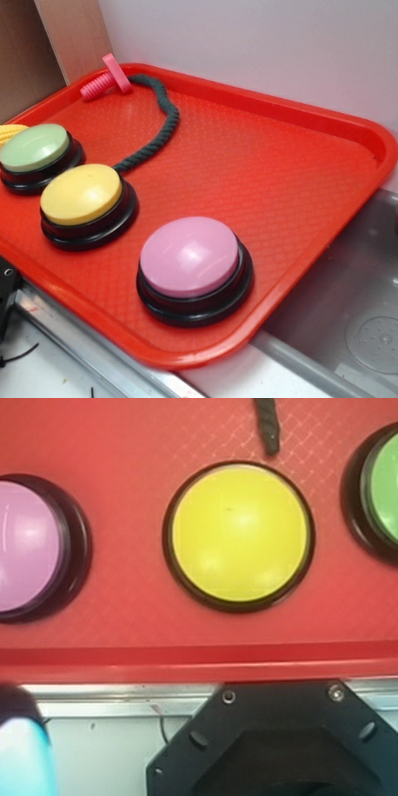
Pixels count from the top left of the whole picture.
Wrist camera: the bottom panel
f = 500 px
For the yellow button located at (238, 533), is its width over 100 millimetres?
No.
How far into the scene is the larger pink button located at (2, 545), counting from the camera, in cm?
~24.7 centimetres.
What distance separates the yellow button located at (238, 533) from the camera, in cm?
~25.2 centimetres.
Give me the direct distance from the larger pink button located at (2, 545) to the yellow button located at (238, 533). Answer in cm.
~11.9 centimetres.
